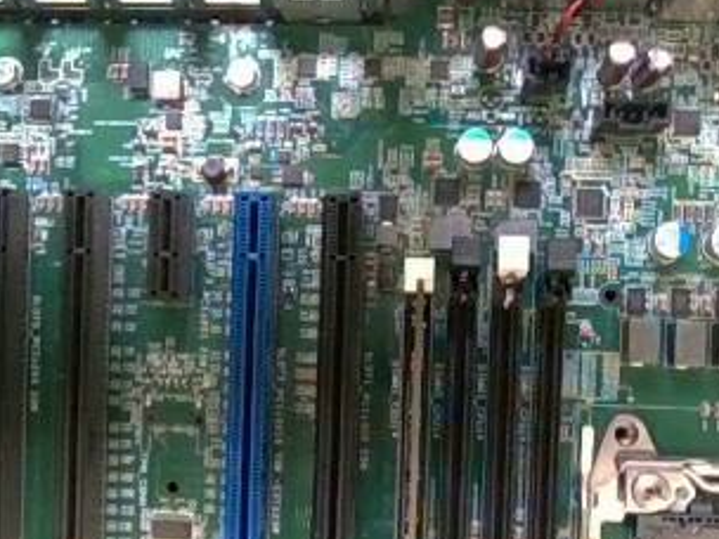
From the lens, the spot at (486, 263) is about 221 mm away.
Taking depth into account, the spot at (138, 178) and the spot at (41, 535) are 91 mm apart.
As far as I can tell, the spot at (474, 469) is 216 mm from the camera.
The distance between the lens and the spot at (521, 124) is 227 mm.
As far as I can tell, the spot at (138, 178) is 230 mm from the camera.
